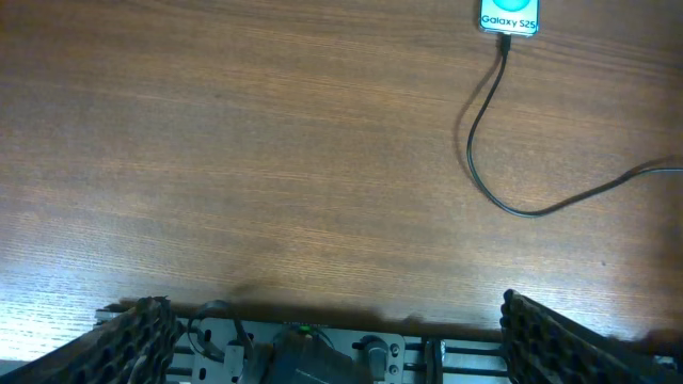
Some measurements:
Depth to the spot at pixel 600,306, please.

approx. 38.6 cm

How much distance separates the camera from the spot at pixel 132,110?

approx. 36.6 cm

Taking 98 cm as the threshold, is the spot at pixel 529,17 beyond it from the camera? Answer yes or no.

no

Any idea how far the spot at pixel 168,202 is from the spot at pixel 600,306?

approx. 48.8 cm

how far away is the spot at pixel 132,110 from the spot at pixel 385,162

approx. 27.7 cm

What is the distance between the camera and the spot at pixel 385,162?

approx. 38.2 cm

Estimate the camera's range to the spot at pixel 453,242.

approx. 38.0 cm

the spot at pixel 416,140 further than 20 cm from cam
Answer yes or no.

yes

